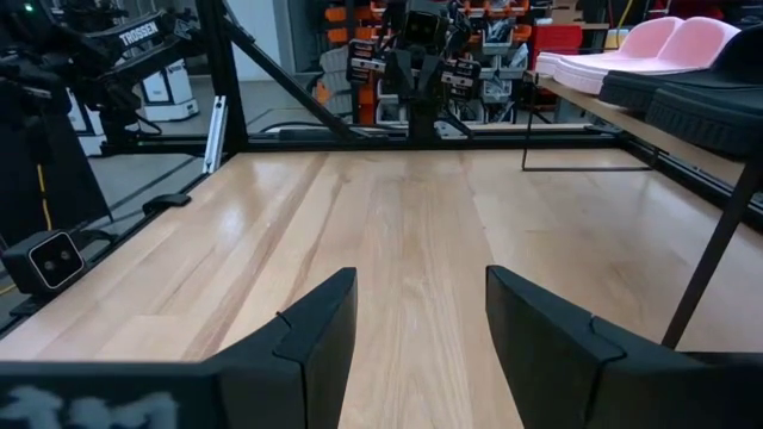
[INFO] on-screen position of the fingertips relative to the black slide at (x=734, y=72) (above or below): Below.
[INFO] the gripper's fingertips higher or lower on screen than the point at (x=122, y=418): Higher.
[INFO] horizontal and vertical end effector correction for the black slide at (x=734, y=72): Right 0.29 metres / up 0.06 metres.
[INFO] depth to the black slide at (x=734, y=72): 0.33 metres.
